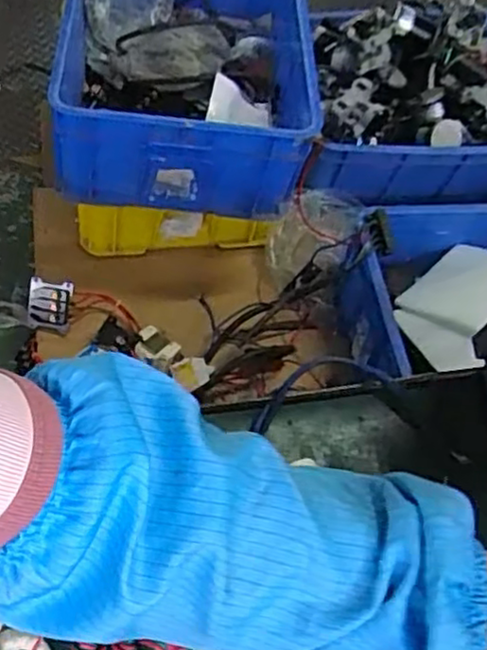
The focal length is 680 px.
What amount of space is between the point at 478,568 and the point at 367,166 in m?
1.244

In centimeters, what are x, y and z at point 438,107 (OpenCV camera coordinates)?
(38.8, -45.7, 156.2)

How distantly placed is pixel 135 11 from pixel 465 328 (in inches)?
36.13

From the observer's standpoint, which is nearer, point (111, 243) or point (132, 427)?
point (132, 427)

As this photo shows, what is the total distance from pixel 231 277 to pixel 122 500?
3.786 ft

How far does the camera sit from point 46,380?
278 mm

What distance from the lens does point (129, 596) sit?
0.263 meters

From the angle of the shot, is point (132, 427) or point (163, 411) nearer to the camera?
point (132, 427)

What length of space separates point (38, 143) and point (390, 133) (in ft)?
2.774

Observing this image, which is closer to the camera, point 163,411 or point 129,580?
point 129,580

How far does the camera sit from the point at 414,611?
30.1cm

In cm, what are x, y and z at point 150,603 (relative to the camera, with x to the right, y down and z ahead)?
(-3.9, 11.2, 26.6)

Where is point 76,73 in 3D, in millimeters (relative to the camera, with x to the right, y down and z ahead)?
(-338, -496, 1314)

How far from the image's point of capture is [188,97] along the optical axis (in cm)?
132.4

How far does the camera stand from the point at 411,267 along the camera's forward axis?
1465 millimetres

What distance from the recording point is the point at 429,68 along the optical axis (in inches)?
66.38

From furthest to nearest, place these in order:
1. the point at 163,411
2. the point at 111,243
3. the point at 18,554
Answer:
1. the point at 111,243
2. the point at 163,411
3. the point at 18,554

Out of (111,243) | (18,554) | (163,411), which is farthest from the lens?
(111,243)

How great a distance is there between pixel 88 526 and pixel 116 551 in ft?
0.084

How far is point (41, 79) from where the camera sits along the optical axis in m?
1.774

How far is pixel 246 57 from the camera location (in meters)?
1.403

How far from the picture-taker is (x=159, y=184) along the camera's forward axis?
1.165 metres

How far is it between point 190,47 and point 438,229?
59.8cm
